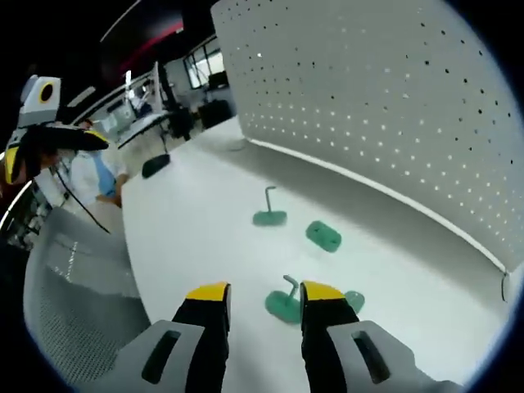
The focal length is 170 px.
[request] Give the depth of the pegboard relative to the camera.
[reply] 13.9cm.
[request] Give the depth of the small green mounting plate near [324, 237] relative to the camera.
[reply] 19.1cm.
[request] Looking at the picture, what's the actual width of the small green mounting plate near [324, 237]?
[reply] 2.5cm.
